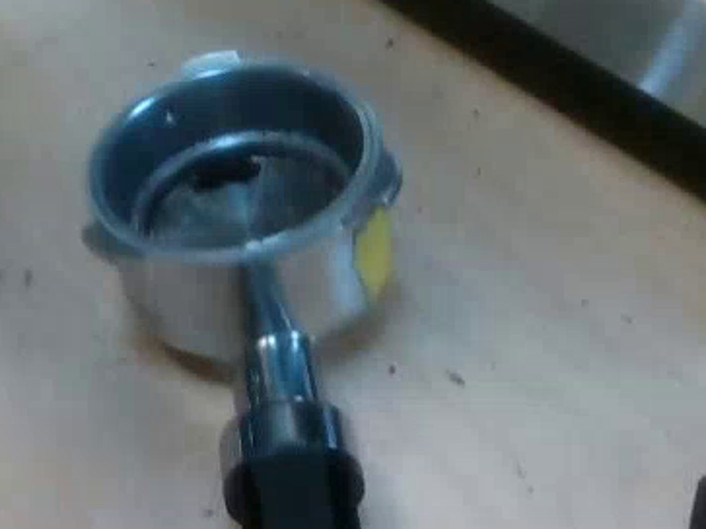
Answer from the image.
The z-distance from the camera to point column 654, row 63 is 27 cm.
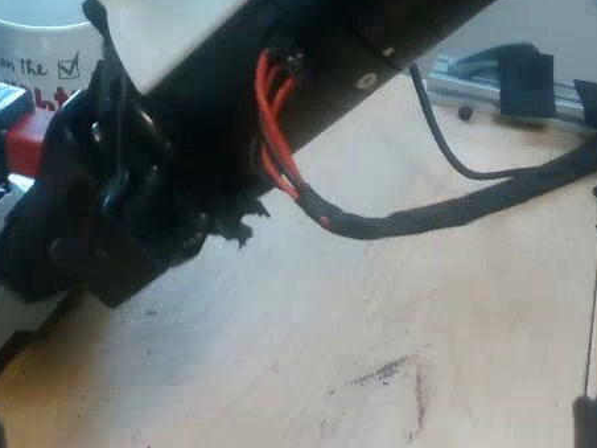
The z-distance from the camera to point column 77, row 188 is 25 cm.
